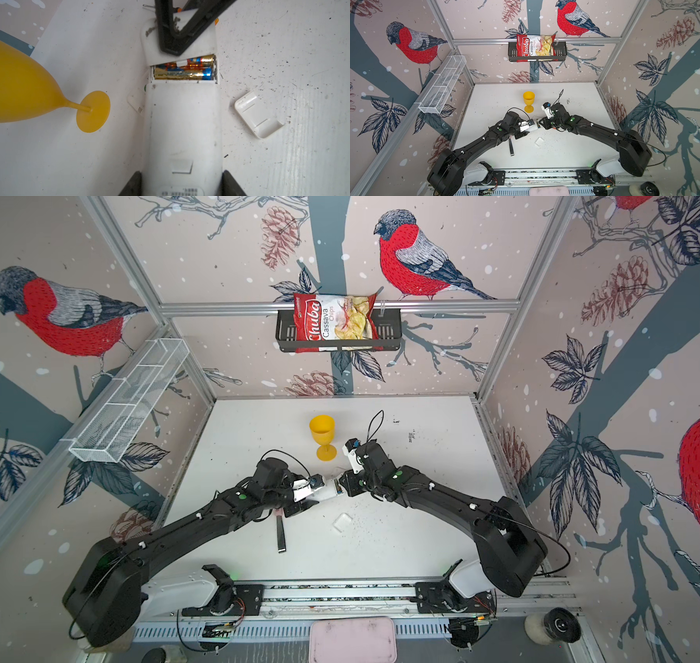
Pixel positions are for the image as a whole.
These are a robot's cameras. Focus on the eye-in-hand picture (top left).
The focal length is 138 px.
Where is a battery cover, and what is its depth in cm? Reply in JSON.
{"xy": [257, 114], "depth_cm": 18.2}
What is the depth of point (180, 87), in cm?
9.6
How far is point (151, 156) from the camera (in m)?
0.09
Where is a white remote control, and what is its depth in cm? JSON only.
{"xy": [182, 127], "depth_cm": 9.0}
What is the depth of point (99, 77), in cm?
27.9
